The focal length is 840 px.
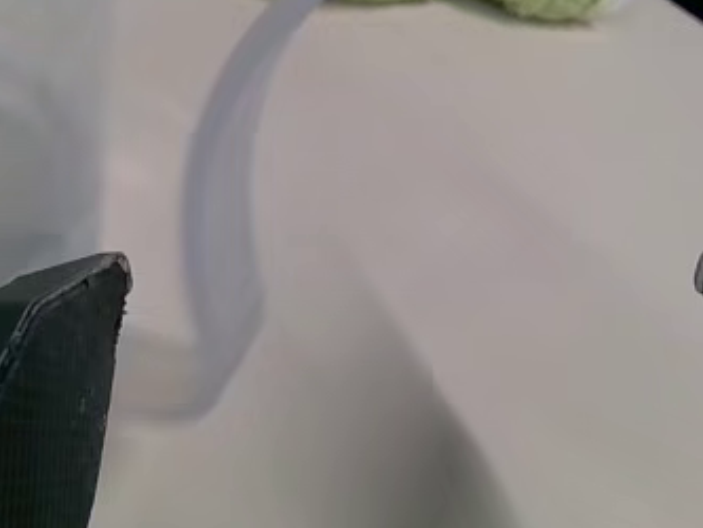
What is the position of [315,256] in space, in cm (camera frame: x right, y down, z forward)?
(-0.7, -0.2, 15.8)

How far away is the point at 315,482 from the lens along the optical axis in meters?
0.12

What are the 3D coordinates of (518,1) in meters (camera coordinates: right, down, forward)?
(0.054, -0.086, 0.272)

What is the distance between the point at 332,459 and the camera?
0.13m

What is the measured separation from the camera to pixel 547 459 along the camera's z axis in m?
0.14

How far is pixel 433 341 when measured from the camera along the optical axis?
151 mm

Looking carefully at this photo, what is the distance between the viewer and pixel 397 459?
13.1cm

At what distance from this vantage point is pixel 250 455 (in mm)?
123

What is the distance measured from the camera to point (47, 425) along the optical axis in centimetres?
7.4

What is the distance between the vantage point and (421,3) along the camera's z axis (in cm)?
26.5

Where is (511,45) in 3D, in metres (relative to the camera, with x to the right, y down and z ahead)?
(0.050, -0.069, 0.262)

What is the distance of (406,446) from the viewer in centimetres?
13.3

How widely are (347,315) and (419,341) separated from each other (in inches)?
0.53
